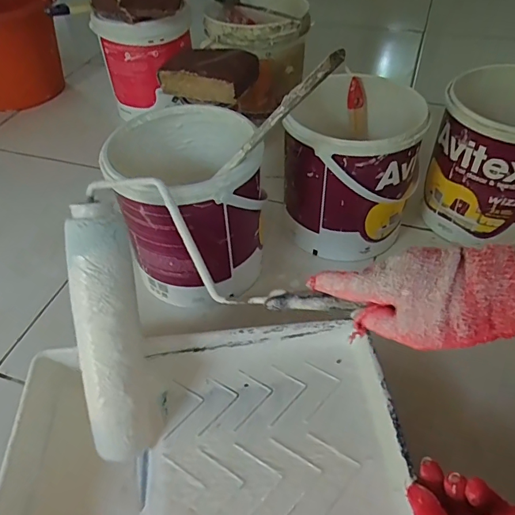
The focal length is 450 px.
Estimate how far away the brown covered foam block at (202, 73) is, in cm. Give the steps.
Edge pixels: (157, 74), (259, 74)
Real size ≈ 16.4 cm
Apparent size = 259 - 157 = 102 px
Depth = focal length × real size / apparent size = 450 × 16.4 / 102 = 72.4 cm
